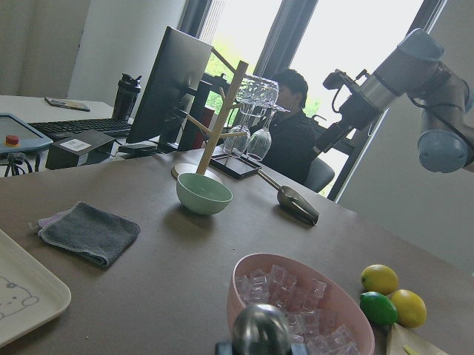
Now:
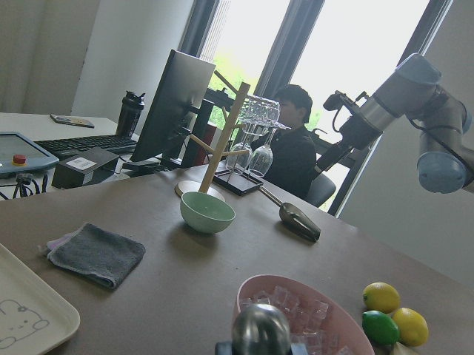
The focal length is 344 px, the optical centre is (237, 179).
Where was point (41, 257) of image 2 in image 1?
[31, 235]
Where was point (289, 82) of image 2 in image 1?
[289, 65]
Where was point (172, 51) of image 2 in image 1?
[168, 28]
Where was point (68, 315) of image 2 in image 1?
[59, 292]
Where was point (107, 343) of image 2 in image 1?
[99, 320]
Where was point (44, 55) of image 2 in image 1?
[39, 38]
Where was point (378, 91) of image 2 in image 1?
[379, 68]
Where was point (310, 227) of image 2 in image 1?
[308, 210]
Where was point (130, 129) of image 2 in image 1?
[126, 112]
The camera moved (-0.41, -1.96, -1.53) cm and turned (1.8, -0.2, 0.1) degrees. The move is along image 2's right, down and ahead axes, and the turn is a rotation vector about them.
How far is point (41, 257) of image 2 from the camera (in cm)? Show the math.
Match in image 1: (31, 235)
Lens distortion: small
Without the rotation = (31, 235) rotated by (-1.8, 0.2, -0.1) degrees = (32, 246)
Parallax in y = 246 - 257 = -11 px
Pixels from centre = 246 - 179 = 67 px
Depth = (focal length · move down - pixels from centre · move ahead) / parallax = (344 · (-1.96) - 67 · (-1.53)) / (-11) = (-674.24 - (-102.51)) / (-11) = -571.73 / (-11) = 52.0 cm
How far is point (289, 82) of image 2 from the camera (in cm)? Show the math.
Match in image 1: (289, 65)
Lens distortion: small
Without the rotation = (289, 65) rotated by (-1.8, 0.2, -0.1) degrees = (290, 77)
Parallax in y = 77 - 82 = -5 px, too small to triangulate
Depth by eye ≈ 273.1 cm
